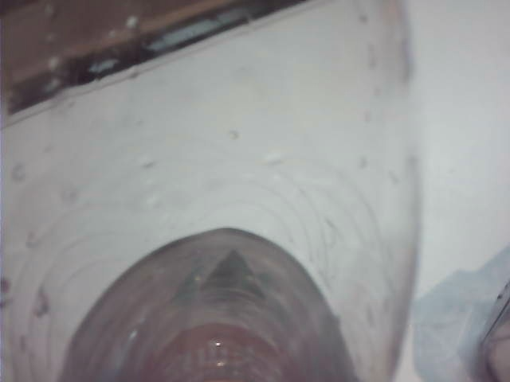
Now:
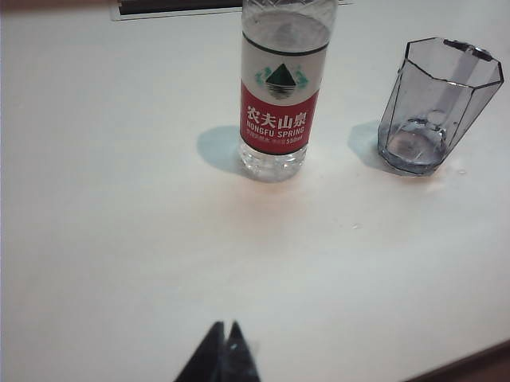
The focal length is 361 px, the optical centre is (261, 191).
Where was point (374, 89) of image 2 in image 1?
[426, 181]
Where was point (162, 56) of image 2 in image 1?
[49, 189]
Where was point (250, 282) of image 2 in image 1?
out of view
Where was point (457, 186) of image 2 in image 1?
out of view
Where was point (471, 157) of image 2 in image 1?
out of view
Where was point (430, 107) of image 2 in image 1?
out of view
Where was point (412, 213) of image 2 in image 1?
out of view
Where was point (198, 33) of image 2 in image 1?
[111, 120]
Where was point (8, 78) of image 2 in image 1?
out of view
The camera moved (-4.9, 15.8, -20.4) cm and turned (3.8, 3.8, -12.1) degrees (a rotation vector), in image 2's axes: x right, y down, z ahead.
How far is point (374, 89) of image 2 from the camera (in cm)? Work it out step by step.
Same point in image 1: (426, 181)
Lens distortion: small
Without the rotation = (426, 181) rotated by (-3.8, -3.8, 12.1) degrees = (395, 236)
Disparity in y = 236 - 89 = 147 px
Pixels from centre = 236 - 191 = 45 px
Depth = (focal length · move down - pixels from centre · move ahead) / disparity = (361 · 15.8 - 45 · (-20.4)) / 147 = (5703.8 - (-918)) / 147 = 6621.8 / 147 = 45.0 cm
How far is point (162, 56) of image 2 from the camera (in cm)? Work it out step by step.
Same point in image 1: (49, 189)
Lens distortion: small
Without the rotation = (49, 189) rotated by (-3.8, -3.8, 12.1) degrees = (19, 164)
Disparity in x = 19 - 162 = -143 px
Pixels from centre = 19 - 261 = -242 px
Depth = (focal length · move right - pixels from centre · move ahead) / disparity = (361 · (-4.9) - (-242) · (-20.4)) / (-143) = (-1768.9 - 4936.8) / (-143) = -6705.7 / (-143) = 46.9 cm
